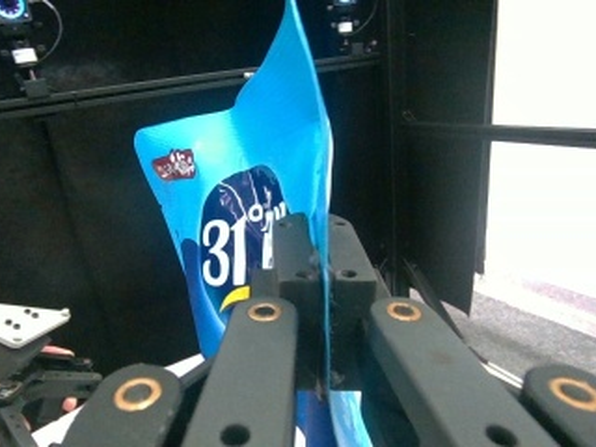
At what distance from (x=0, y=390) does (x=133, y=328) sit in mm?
987

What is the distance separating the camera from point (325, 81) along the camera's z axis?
1285mm

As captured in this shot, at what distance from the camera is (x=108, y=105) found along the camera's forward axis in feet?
3.29

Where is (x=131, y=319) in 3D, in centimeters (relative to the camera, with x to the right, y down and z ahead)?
(-50.6, 29.1, 119.8)

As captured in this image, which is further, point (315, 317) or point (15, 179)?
point (15, 179)

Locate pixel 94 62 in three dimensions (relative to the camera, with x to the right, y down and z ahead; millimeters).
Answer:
(-501, -396, 962)

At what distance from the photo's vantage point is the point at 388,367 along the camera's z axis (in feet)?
0.21

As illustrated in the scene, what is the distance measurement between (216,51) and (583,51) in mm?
1150

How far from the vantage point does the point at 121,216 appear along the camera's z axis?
3.622ft

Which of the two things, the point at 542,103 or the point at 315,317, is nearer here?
the point at 315,317

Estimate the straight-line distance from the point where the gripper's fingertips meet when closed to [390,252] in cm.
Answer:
146.9

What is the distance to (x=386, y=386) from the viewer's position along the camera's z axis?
0.07 m

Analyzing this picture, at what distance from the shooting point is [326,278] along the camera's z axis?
0.08 m

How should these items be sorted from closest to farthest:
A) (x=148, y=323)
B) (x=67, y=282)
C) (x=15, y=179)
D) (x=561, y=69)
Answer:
(x=15, y=179) → (x=67, y=282) → (x=148, y=323) → (x=561, y=69)

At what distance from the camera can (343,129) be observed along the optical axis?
1.36 metres

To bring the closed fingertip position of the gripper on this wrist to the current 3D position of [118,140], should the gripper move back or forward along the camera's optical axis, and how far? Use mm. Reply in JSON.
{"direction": "forward", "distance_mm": 928}

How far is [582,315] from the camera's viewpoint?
157.5 cm

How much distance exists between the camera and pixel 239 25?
43.99 inches

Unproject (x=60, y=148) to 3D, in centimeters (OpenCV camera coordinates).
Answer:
(-60.0, -19.1, 98.5)

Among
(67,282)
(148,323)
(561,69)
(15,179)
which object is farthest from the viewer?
(561,69)

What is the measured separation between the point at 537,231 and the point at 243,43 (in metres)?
1.34

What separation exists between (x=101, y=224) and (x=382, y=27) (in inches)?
40.72

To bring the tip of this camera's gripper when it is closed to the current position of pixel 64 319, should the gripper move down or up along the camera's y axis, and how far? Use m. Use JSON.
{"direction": "down", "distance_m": 0.071}

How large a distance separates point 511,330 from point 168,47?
4.965 ft

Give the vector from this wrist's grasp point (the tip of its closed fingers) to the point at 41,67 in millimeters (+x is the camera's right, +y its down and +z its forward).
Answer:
(-604, -372, 798)

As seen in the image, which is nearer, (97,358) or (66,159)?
(66,159)

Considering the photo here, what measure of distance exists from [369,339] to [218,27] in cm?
118.2
